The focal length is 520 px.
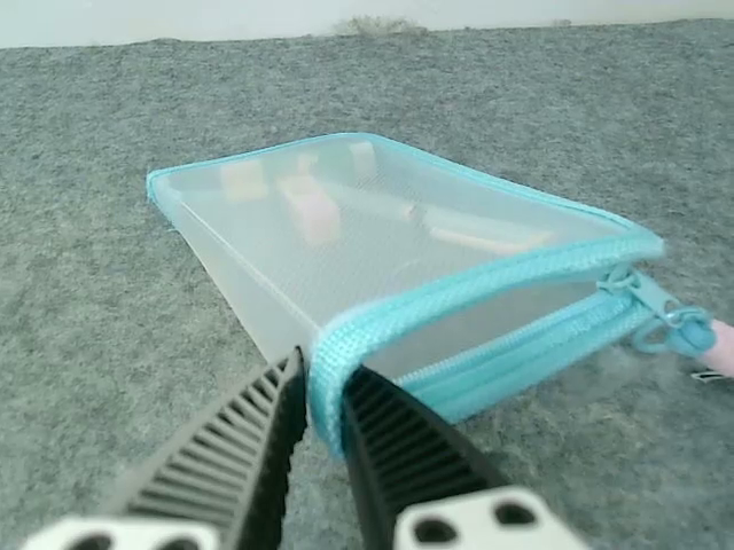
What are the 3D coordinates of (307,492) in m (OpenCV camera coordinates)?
(-0.020, 0.074, 0.179)

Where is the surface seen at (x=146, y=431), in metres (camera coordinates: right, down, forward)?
(-0.081, 0.056, 0.191)

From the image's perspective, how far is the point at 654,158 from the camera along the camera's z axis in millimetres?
256

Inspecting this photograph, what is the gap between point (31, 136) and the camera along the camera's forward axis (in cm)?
28.0

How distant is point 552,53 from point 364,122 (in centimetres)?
12.1

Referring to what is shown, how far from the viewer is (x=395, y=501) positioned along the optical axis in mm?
81

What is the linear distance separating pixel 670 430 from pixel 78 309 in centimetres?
23.7

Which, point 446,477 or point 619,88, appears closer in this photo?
point 446,477

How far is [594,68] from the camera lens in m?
0.294

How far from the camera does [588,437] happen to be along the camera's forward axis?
187mm

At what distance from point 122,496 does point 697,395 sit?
19.8 cm

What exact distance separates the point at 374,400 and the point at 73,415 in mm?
144

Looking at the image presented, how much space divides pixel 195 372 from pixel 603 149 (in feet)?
0.722

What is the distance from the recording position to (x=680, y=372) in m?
0.198

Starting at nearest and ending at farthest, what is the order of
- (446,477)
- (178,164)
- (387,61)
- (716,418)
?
1. (446,477)
2. (716,418)
3. (178,164)
4. (387,61)

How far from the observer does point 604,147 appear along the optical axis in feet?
0.859

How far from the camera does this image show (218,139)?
277mm

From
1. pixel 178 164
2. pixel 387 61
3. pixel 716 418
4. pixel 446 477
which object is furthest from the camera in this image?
pixel 387 61

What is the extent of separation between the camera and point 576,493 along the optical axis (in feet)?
0.581

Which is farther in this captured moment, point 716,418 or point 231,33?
point 231,33

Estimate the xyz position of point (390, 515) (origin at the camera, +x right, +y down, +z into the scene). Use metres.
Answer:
(0.004, 0.036, 0.079)

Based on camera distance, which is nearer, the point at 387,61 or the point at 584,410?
the point at 584,410

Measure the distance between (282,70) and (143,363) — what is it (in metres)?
0.194
